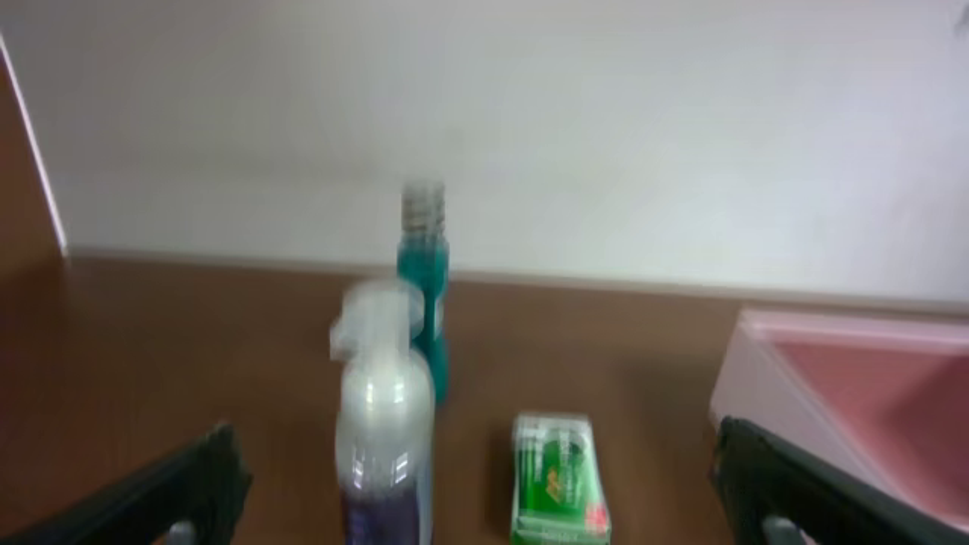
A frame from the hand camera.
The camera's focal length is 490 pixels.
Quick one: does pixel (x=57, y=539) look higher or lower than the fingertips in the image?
lower

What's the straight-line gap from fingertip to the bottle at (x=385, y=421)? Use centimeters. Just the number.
12.3

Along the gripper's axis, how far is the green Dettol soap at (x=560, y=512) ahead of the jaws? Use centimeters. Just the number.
12.3

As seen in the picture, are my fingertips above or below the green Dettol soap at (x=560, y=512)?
above

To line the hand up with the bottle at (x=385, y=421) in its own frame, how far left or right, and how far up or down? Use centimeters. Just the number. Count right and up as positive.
[-4.2, -7.5]

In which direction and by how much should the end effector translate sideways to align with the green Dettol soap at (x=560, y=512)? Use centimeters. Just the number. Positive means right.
+4.4

